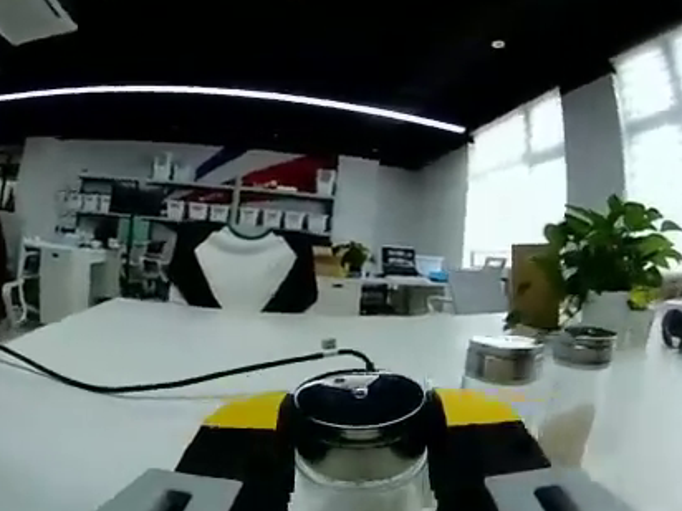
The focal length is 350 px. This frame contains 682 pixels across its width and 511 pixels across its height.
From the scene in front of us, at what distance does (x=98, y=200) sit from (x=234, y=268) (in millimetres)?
4841

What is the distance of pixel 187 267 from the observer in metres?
1.009

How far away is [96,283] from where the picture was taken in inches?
116.67

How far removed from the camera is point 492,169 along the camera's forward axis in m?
3.743

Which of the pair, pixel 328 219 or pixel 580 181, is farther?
pixel 328 219

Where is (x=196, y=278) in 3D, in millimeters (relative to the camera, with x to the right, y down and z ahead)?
(-446, 74, 1009)

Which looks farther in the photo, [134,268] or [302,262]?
[134,268]

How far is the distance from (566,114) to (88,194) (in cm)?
629.4

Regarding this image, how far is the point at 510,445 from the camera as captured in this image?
0.220ft

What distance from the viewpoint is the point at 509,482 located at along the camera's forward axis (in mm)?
54

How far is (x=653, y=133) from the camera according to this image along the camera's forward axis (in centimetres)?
163.7

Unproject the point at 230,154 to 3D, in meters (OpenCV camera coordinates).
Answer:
(-1.716, -1.538, 5.046)

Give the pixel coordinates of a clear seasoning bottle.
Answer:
(356,485)

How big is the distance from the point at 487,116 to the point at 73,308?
4871mm

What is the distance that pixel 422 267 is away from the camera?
3538 mm

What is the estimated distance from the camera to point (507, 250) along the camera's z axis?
3390 millimetres

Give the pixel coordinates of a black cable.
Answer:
[138, 387]

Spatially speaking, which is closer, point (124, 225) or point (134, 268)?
point (124, 225)

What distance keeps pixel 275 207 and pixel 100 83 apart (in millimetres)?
3112
